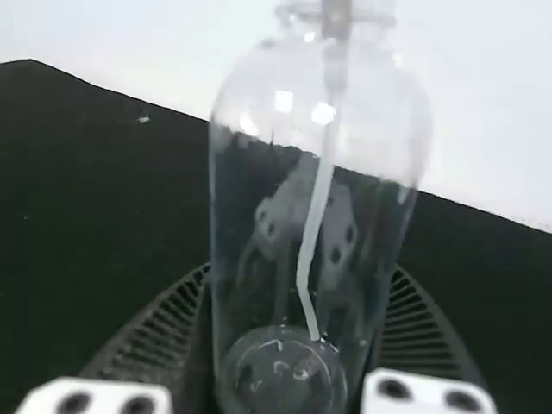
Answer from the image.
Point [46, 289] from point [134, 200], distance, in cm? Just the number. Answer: 6.0
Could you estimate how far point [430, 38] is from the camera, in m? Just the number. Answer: 0.205
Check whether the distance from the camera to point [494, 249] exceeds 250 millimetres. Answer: nope
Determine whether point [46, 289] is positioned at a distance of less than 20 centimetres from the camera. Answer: yep
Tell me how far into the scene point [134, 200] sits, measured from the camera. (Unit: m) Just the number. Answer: 0.200
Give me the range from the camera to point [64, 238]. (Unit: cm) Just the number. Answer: 17.7
